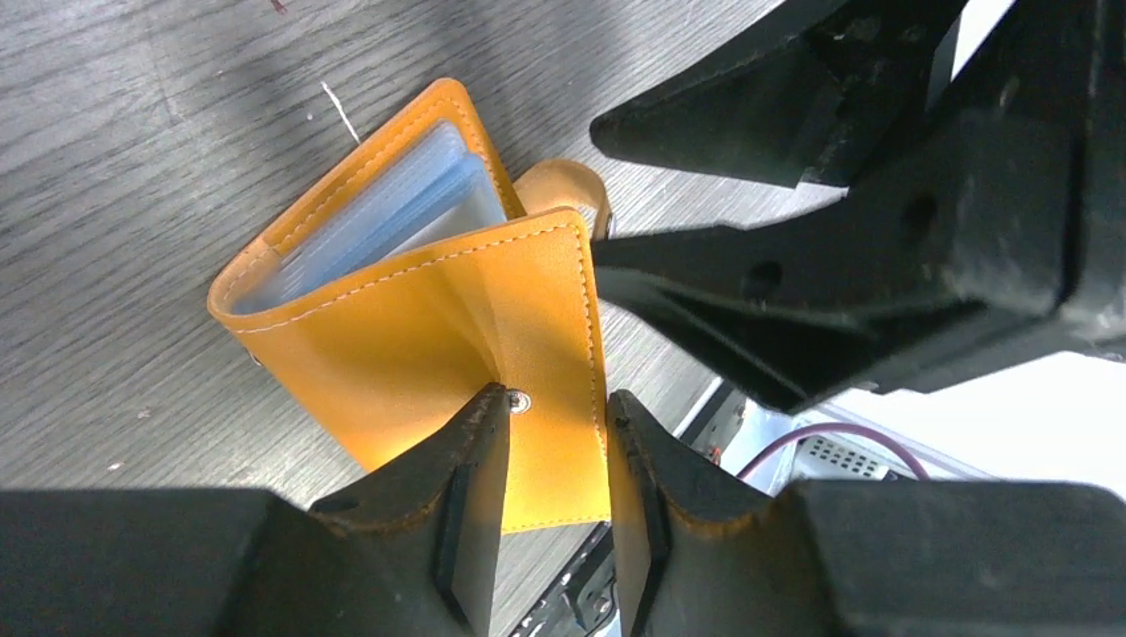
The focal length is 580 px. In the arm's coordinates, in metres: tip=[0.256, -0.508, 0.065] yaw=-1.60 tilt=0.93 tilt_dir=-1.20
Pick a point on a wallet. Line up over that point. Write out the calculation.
Wallet: at (408, 295)
Where the gripper would land: (553, 390)
Gap right in the picture ≈ -0.028 m
Gap up in the picture ≈ 0.034 m
Picture right, in the arm's axes = (cos(yaw), sin(yaw)) = (cos(-1.60), sin(-1.60)) = (-0.029, -1.000)
Picture up, in the arm's axes = (-sin(yaw), cos(yaw)) = (1.000, -0.029)
Move = gap right × picture right + gap up × picture up = -0.028 × (-0.029, -1.000) + 0.034 × (1.000, -0.029) = (0.035, 0.027) m
New position = tip + move = (0.256, -0.508) + (0.035, 0.027) = (0.291, -0.481) m
Distance to move = √(0.035² + 0.027²) = 0.044 m
Lined up before moving (within 0.02 m)? 0.044 ≥ 0.02, so no
